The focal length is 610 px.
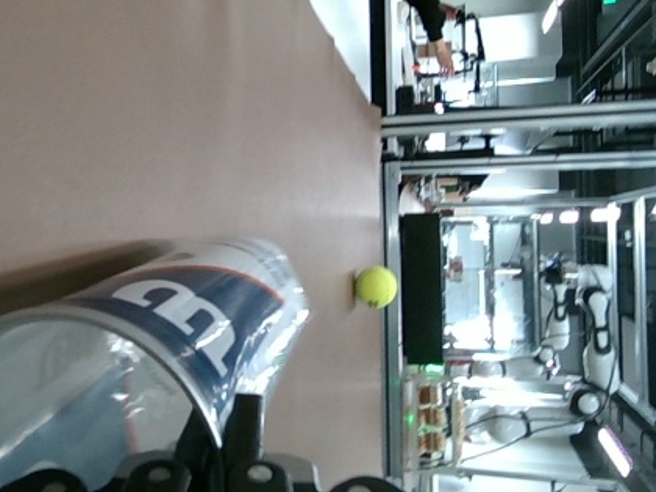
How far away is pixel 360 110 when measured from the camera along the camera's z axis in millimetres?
1084

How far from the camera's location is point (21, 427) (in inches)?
6.85

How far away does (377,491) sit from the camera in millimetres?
115

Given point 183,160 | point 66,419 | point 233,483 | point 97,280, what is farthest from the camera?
point 183,160

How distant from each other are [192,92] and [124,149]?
0.095m

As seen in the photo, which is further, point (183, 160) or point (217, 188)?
point (217, 188)

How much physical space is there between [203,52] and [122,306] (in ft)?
0.872

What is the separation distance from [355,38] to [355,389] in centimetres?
62.0

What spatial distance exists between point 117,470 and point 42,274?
0.381ft

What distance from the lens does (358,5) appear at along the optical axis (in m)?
1.165

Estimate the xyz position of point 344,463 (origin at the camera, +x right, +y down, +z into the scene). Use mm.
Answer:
(21, 310, 884)

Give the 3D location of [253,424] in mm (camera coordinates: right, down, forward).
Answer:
(-18, 42, 145)

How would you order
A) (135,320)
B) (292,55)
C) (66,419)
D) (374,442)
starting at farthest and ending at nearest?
(374,442)
(292,55)
(66,419)
(135,320)

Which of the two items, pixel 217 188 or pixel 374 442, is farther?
pixel 374 442

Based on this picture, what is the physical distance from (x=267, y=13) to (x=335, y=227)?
1.177 feet

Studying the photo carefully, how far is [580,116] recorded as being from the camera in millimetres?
1210

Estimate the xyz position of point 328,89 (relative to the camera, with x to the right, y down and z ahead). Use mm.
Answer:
(0, -209, 807)

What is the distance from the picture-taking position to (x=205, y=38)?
378mm

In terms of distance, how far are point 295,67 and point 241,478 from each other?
1.824 ft

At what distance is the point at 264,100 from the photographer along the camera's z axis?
511 mm

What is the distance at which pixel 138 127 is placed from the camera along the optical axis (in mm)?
290

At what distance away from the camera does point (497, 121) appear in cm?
127.0

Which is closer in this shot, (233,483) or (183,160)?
(233,483)
